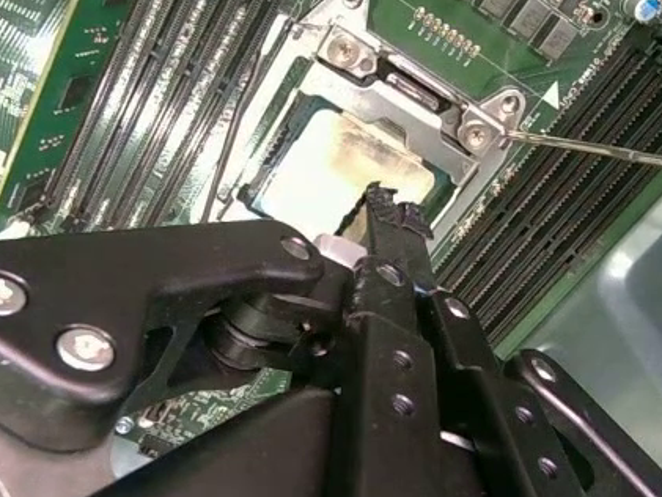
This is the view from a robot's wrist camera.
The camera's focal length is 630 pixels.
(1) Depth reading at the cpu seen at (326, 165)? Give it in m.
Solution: 0.187 metres
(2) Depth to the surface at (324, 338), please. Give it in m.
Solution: 0.115 metres
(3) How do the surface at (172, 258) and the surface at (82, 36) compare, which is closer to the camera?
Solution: the surface at (172, 258)
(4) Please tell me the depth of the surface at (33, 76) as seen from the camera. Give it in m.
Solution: 0.181 metres
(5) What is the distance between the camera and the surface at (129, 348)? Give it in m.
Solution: 0.072 metres
